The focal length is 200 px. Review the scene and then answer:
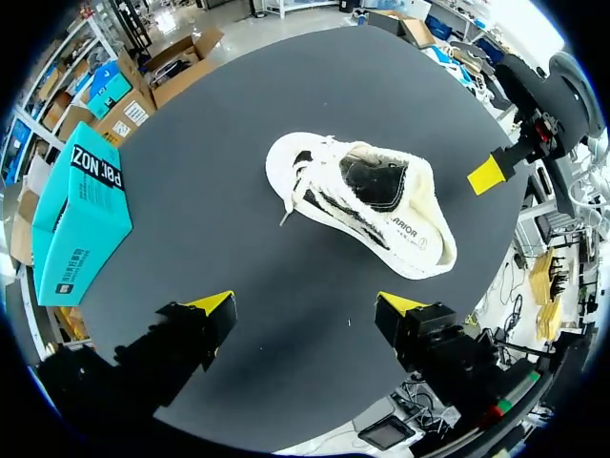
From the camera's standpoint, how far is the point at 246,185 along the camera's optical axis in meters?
0.261

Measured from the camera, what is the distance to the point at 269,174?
0.777 ft

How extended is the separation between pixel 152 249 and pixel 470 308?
20.10 inches

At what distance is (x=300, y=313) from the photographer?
0.227 metres

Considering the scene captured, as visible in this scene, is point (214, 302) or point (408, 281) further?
point (408, 281)

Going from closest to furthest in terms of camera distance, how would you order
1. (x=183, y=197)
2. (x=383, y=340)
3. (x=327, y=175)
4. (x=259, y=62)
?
(x=327, y=175), (x=383, y=340), (x=183, y=197), (x=259, y=62)

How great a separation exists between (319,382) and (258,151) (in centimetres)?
33.2

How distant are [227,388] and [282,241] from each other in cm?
23.6

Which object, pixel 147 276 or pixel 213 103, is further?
pixel 213 103

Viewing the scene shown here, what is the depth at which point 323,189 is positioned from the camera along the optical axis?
0.184 m

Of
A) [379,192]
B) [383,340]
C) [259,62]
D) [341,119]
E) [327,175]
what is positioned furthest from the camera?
[259,62]

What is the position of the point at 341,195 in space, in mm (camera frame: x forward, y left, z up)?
(168, -29, 25)

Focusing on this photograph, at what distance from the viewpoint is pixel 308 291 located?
23.2cm

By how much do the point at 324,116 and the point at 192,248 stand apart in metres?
0.277

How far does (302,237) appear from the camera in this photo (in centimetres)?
24.6

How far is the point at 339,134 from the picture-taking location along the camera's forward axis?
0.277m

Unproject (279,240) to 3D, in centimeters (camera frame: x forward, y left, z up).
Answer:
(24.5, 3.3, -2.0)

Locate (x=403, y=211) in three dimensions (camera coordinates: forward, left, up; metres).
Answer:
(0.141, -0.073, 0.010)

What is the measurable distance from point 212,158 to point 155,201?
12.0 cm

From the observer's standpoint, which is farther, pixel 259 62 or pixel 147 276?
pixel 259 62

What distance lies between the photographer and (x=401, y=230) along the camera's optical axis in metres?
0.211

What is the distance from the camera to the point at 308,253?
242mm

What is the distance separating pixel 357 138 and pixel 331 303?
233 mm
